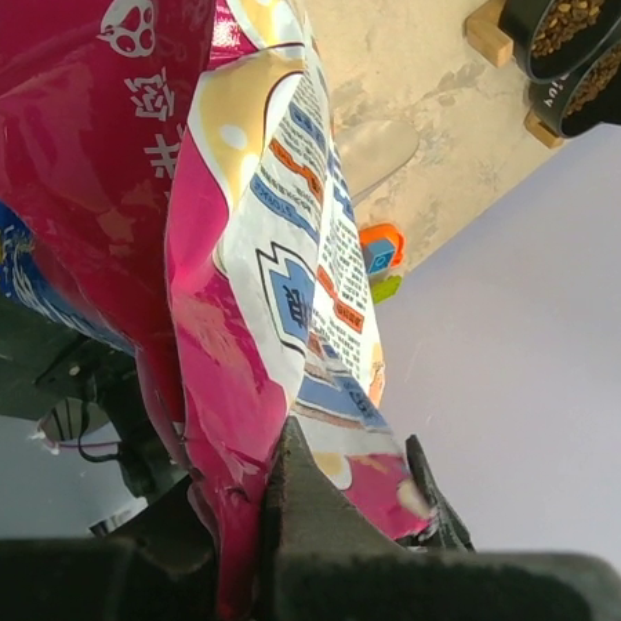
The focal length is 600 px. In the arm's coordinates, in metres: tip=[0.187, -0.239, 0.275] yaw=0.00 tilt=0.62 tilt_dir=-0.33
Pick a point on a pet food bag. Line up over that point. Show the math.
Pet food bag: at (106, 116)
Spot straight below the gripper: left of the image
Error right in the image ≈ 0.000 m
Error up in the image ≈ 0.050 m
Image right, in the arm's axes = (cos(yaw), sin(yaw)) = (cos(0.00), sin(0.00)) = (1.000, 0.000)
Image up, in the arm's axes = (-sin(yaw), cos(yaw)) = (0.000, 1.000)
Move = error right · image right + error up · image up = 0.000 · (1.000, 0.000) + 0.050 · (0.000, 1.000) = (0.000, 0.050) m
New position = tip + move = (0.187, -0.239) + (0.000, 0.050) = (0.187, -0.189) m
Length of the move = √(0.000² + 0.050²) = 0.050 m
Lined up before the move (within 0.02 m)? 0.050 ≥ 0.02, so no
